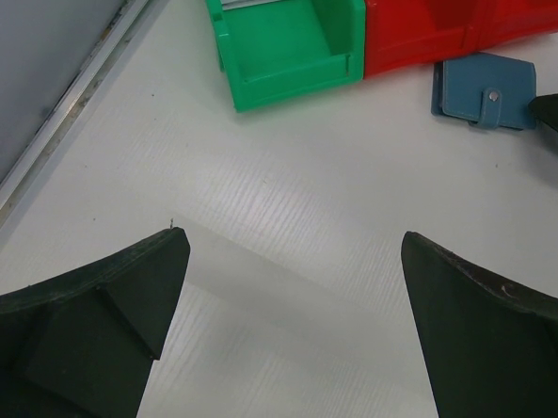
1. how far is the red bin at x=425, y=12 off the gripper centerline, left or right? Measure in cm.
Right 12.8 cm
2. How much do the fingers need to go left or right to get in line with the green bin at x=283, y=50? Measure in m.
Left 0.020 m
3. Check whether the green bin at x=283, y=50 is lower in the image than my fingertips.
No
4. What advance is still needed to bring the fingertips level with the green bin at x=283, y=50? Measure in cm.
25.5 cm
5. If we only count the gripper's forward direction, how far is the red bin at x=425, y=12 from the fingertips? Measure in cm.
31.4 cm
